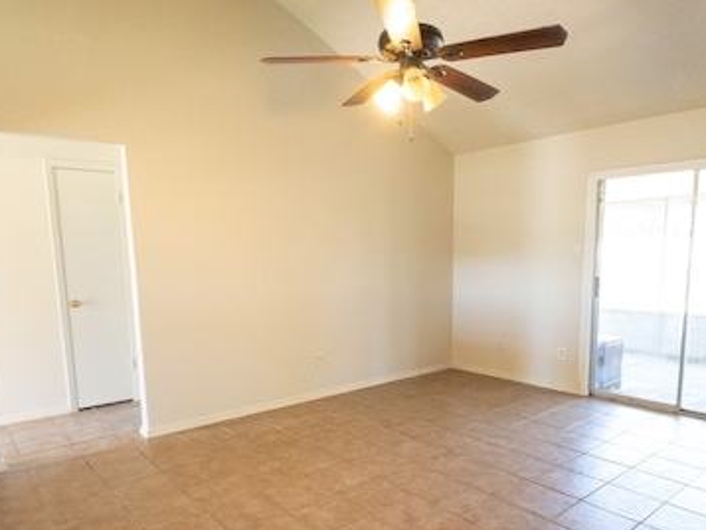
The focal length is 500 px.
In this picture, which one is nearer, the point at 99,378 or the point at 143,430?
the point at 143,430

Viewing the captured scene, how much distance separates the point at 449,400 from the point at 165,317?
105 inches

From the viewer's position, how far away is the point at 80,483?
3130mm

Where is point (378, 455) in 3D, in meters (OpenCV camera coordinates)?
(0.19, 1.37, 3.40)

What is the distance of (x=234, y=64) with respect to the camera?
434cm

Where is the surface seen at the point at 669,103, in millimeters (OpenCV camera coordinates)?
(2573, -1267, 4113)

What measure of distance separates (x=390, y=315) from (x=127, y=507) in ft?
10.6

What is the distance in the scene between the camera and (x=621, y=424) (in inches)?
154

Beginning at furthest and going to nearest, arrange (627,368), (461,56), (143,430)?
(627,368), (143,430), (461,56)

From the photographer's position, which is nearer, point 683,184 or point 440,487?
point 440,487

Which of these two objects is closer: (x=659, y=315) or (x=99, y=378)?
(x=99, y=378)

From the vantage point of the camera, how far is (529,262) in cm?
530

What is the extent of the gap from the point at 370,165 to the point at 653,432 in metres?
3.54

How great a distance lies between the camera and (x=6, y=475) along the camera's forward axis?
129 inches

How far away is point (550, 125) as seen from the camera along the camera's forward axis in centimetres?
493

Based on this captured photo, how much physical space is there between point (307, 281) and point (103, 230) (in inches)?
75.2

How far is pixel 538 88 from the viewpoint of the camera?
14.5 feet

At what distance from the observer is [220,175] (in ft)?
14.0

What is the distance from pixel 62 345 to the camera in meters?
4.66

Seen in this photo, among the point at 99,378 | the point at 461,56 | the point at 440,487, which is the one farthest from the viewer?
the point at 99,378

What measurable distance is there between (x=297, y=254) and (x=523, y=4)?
260 centimetres

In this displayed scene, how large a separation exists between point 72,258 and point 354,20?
3185mm

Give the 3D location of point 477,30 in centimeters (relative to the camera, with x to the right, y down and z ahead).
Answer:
(96, -172, 399)
